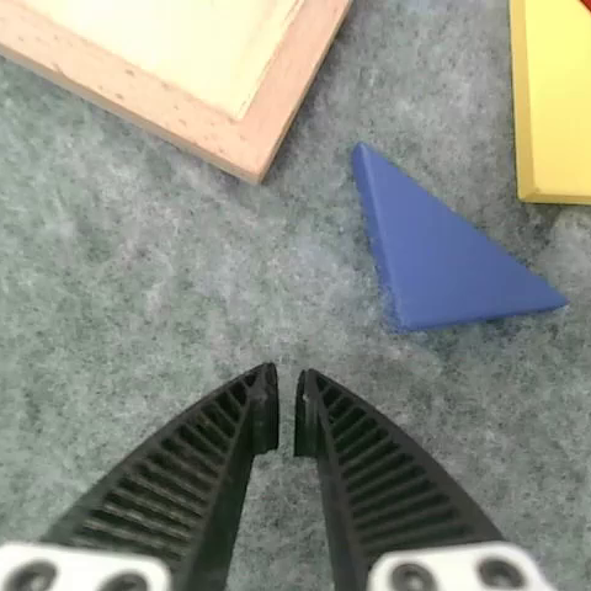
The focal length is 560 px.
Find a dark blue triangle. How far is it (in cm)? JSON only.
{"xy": [438, 254], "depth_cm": 14.1}
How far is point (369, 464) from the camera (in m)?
0.099
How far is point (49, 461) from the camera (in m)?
0.131
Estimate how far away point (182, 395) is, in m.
0.137
